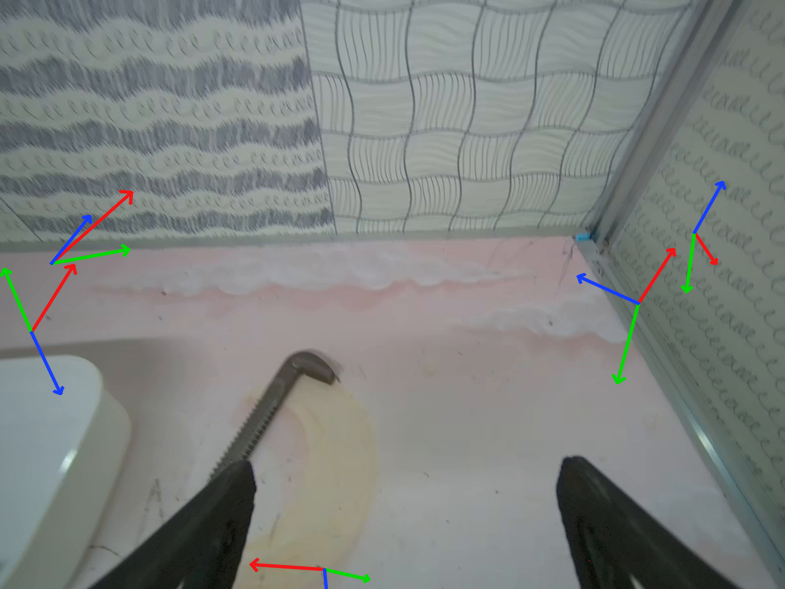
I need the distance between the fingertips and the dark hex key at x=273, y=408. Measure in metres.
0.241 m

